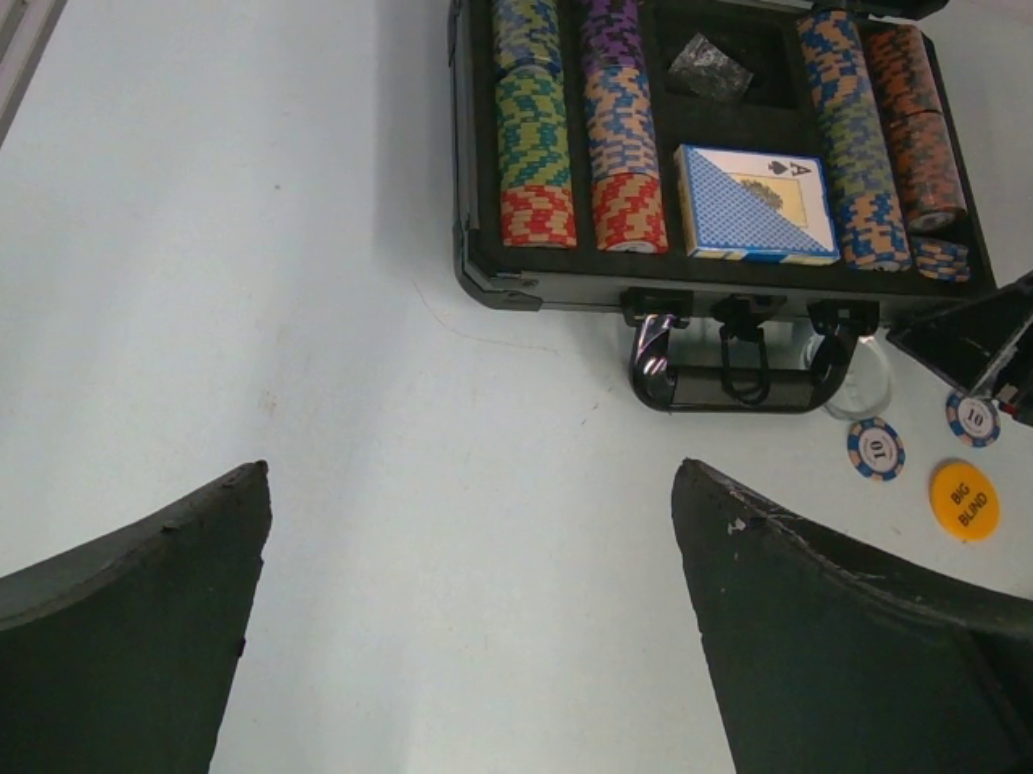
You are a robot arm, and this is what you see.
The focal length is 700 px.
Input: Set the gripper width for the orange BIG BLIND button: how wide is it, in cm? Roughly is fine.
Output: 5 centimetres
